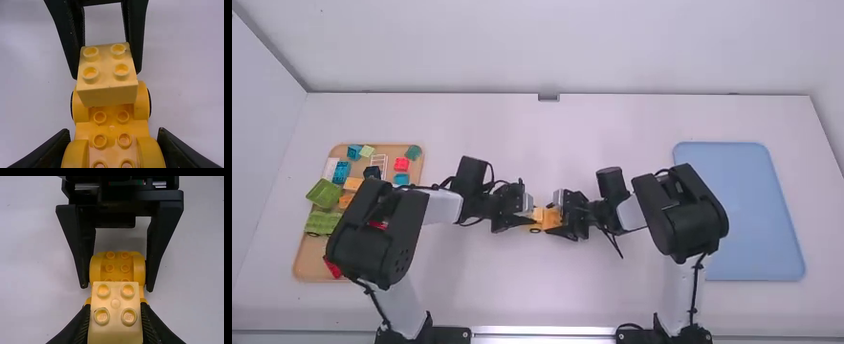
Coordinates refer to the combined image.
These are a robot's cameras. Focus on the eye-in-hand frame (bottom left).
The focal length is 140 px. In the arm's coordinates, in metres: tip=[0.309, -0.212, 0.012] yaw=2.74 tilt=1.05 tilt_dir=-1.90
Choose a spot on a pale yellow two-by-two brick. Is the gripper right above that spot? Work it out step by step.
Pale yellow two-by-two brick: at (115, 316)
Going straight down, the gripper lands at: (115, 311)
Offset right in the picture ≈ 0.001 m
Offset up in the picture ≈ -0.006 m
Picture right, in the arm's axes = (cos(yaw), sin(yaw)) = (cos(2.74), sin(2.74)) = (-0.920, 0.391)
Picture up, in the arm's axes = (-sin(yaw), cos(yaw)) = (-0.391, -0.920)
Move = offset right × picture right + offset up × picture up = 0.001 × (-0.920, 0.391) + (-0.006) × (-0.391, -0.920) = (0.001, 0.006) m
Goal = tip + move = (0.309, -0.212) + (0.001, 0.006) = (0.310, -0.206) m
Length of the move = √(0.001² + 0.006²) = 0.006 m
Lined up (within 0.02 m)? 0.006 < 0.02, so yes
